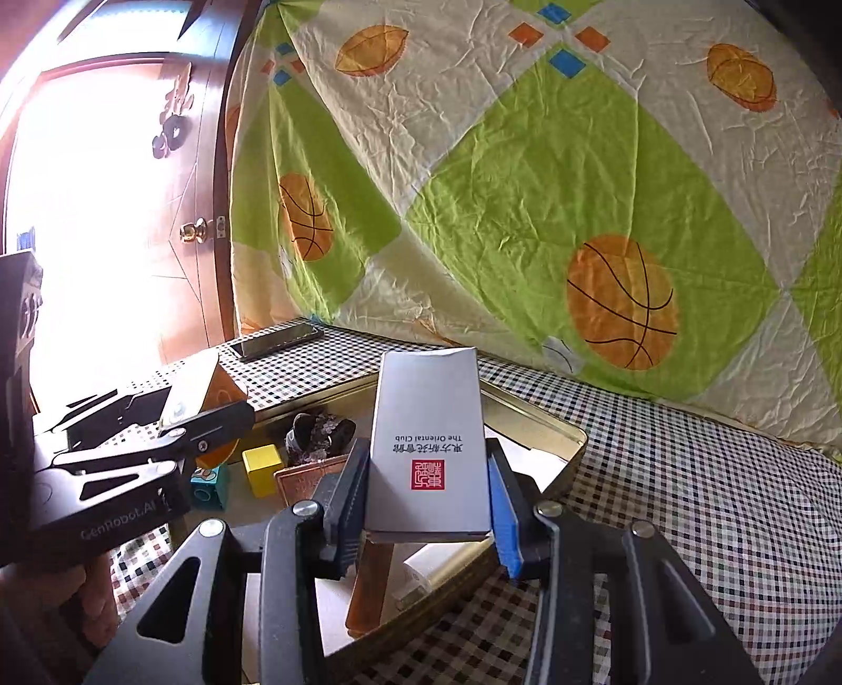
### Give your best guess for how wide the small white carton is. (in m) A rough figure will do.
0.04 metres

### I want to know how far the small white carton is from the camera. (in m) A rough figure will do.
0.10 metres

